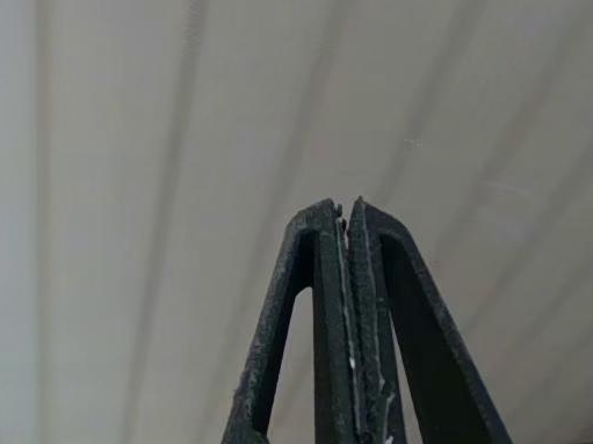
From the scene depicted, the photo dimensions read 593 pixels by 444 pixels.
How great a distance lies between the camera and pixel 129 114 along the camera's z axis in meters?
0.70

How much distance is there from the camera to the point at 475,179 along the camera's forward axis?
2.775 ft

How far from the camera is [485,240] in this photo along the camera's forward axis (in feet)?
3.08

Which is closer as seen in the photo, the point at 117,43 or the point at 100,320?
the point at 117,43

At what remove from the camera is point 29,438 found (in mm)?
1158

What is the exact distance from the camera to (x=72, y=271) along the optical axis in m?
0.86

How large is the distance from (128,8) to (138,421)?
738 millimetres

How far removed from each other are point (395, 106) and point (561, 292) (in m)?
0.49

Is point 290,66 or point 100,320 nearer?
point 290,66

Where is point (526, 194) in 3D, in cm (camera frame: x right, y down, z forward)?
(26.7, -3.2, 88.5)

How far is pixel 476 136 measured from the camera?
795 millimetres

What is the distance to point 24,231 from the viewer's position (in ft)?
2.62

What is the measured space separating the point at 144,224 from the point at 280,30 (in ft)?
0.91

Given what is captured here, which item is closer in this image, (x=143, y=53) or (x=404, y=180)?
(x=143, y=53)

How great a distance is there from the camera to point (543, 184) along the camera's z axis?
882 millimetres

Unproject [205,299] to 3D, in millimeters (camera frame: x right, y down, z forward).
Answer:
(-114, 98, 937)

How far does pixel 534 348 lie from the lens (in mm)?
1203

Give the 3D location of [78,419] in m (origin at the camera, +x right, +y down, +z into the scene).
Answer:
(-0.337, 0.304, 1.135)

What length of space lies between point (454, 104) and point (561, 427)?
98.6 cm

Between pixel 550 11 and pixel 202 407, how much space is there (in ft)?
2.51

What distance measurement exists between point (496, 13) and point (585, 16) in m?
0.09
